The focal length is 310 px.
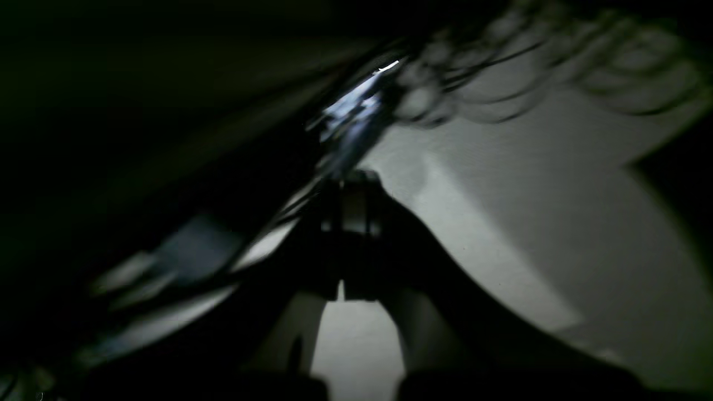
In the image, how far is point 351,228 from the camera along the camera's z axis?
0.091 m
